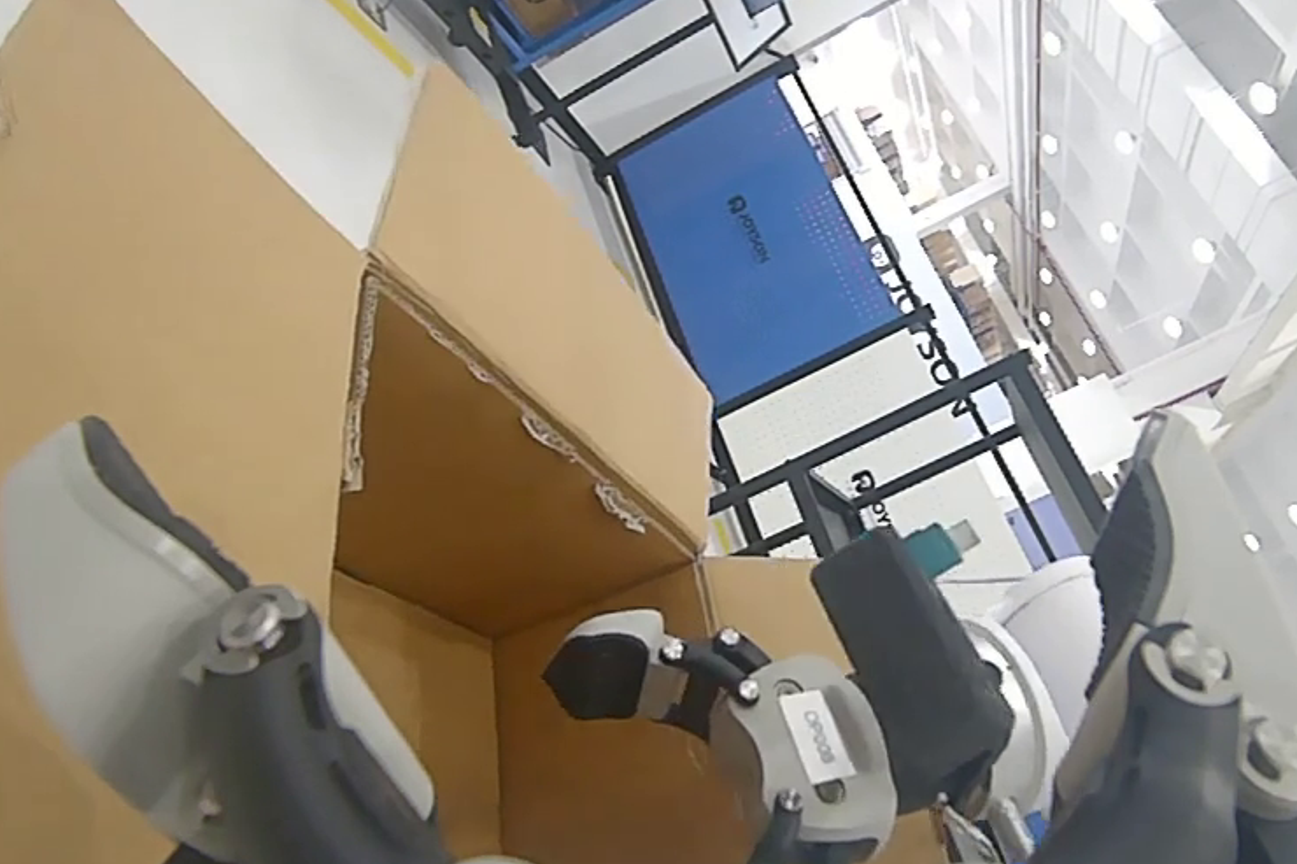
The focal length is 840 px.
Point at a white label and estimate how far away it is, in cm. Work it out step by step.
Pixel: (808, 715)
Edge pixels: (801, 690), (834, 779)
Size in pixels = sqrt((834 - 801)^2 + (779 - 690)^2) = 95 px
Real size: about 3.3 cm
Distance from the camera = focal length * real size / size in pixels = 840 * 3.3 / 95 = 29.2 cm
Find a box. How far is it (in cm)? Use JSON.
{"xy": [449, 432], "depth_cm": 38.2}
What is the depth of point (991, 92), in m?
6.510
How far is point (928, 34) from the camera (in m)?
6.503
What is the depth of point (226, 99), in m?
1.606
